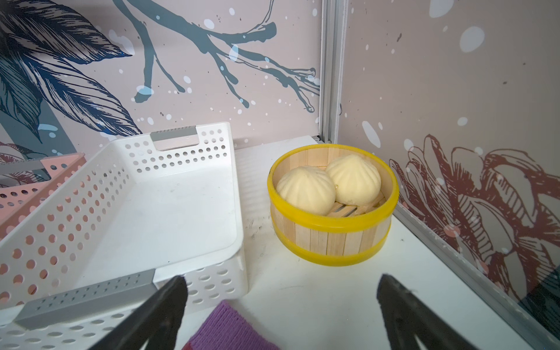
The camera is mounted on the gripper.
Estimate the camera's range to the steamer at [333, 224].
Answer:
19.1 cm
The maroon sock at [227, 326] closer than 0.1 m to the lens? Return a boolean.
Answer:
false
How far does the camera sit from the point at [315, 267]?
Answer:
22.3 cm
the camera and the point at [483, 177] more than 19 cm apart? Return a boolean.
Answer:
true
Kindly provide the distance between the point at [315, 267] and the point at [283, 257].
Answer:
3.9 cm
